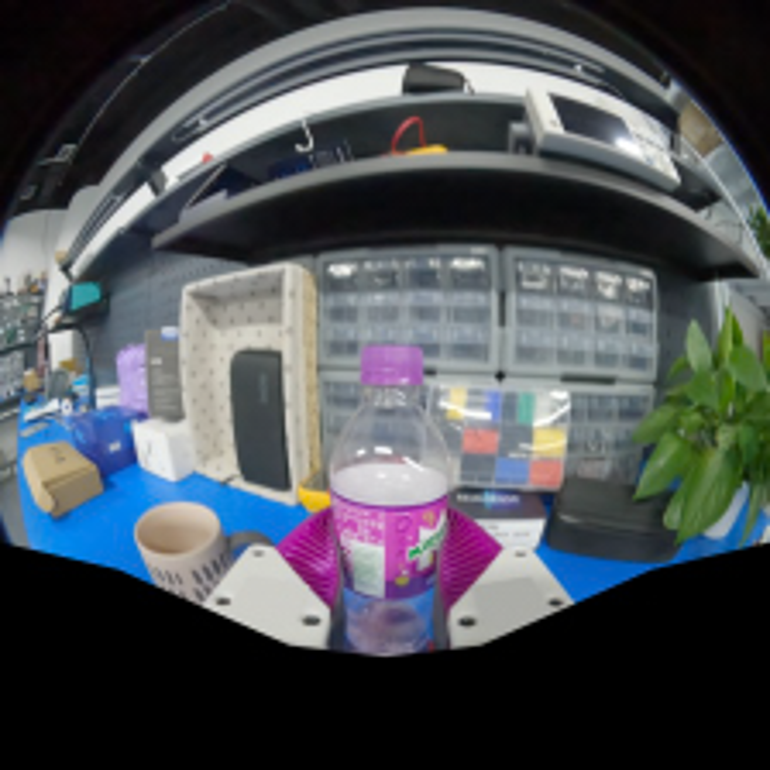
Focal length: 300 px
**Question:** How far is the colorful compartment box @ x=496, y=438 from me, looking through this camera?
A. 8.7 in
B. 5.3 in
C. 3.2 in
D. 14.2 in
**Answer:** D. 14.2 in

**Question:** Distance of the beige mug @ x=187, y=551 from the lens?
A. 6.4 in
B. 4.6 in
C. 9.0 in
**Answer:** C. 9.0 in

